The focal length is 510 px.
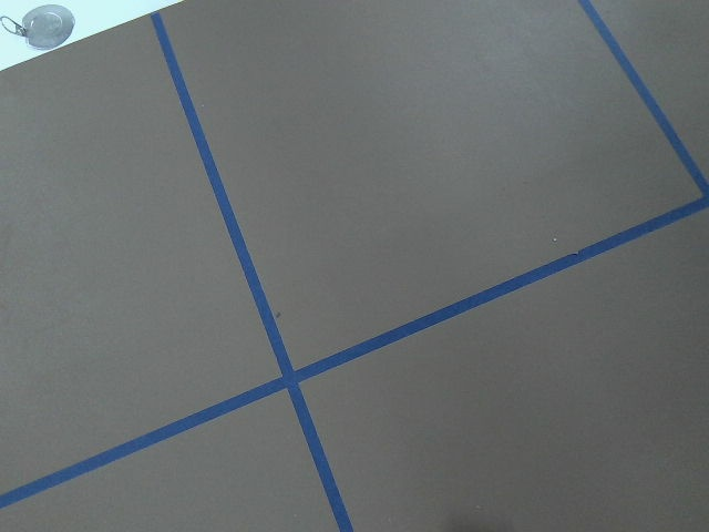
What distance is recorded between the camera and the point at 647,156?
466 mm

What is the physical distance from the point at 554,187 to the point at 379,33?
228 millimetres

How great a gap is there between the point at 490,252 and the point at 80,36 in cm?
53.1

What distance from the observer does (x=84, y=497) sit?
0.414 meters

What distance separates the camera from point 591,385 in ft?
1.376

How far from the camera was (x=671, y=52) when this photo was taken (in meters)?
0.492

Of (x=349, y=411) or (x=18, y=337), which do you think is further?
(x=18, y=337)

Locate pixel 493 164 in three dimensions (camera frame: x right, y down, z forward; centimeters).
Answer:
(12.7, -9.5, 47.1)

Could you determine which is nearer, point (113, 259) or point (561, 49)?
point (113, 259)

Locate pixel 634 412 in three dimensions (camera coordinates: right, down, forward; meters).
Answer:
(0.225, 0.116, 0.413)

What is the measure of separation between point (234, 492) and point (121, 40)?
448 millimetres

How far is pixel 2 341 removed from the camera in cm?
44.9

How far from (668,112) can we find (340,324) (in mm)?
362

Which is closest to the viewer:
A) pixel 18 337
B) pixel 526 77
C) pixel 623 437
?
pixel 623 437

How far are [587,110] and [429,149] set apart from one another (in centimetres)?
15.3

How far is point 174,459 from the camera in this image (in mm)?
419

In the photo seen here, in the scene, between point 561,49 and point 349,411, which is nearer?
point 349,411

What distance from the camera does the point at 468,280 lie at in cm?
44.5

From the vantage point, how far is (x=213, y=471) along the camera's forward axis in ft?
1.362

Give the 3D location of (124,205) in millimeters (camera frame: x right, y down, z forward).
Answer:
(-213, -58, 476)

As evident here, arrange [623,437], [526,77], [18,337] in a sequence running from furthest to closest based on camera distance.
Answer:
1. [526,77]
2. [18,337]
3. [623,437]

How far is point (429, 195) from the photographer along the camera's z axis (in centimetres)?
46.6

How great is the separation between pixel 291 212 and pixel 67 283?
21.1 centimetres
